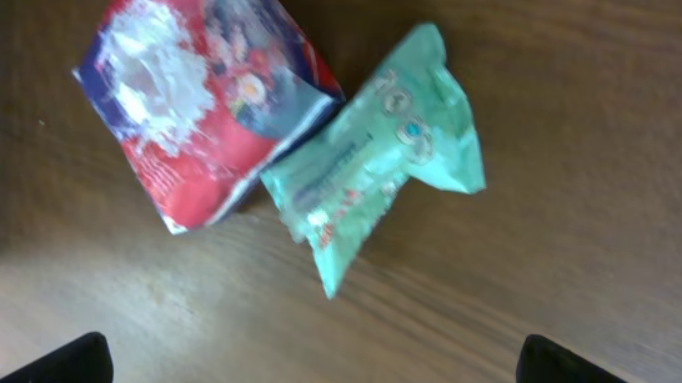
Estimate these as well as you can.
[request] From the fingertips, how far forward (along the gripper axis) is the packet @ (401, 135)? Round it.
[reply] 9cm
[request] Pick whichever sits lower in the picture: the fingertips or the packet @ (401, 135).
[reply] The fingertips
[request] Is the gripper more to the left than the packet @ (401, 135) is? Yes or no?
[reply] Yes
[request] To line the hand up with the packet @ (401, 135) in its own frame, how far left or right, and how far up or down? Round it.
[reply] Right 4cm, then up 3cm
